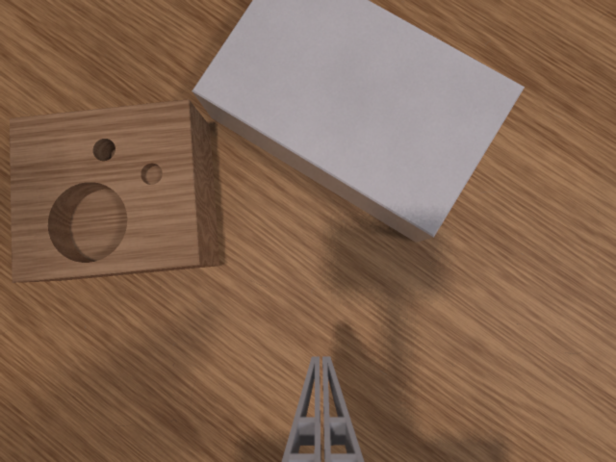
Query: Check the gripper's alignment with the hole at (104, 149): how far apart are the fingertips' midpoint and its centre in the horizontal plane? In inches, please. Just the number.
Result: 5.6
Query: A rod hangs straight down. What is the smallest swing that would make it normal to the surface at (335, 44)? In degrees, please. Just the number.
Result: 0
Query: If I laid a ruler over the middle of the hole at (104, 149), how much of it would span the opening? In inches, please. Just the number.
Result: 0.5
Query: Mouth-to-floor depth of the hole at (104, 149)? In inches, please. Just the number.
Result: 0.6
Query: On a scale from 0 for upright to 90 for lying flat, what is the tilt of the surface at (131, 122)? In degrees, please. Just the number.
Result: 90
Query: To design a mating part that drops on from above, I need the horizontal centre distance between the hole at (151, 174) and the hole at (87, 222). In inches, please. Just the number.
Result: 1.5
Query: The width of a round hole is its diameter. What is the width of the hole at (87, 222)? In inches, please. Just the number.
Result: 1.6
